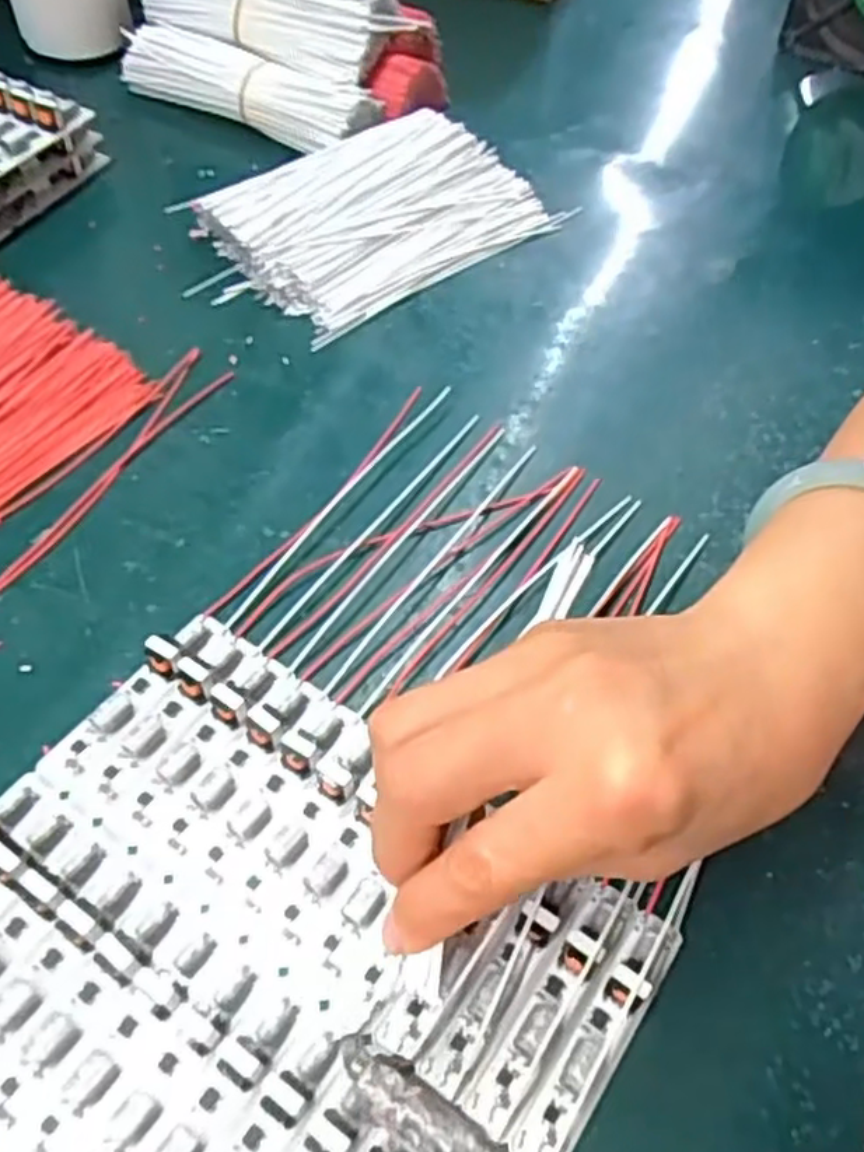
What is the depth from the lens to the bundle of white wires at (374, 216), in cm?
45.2
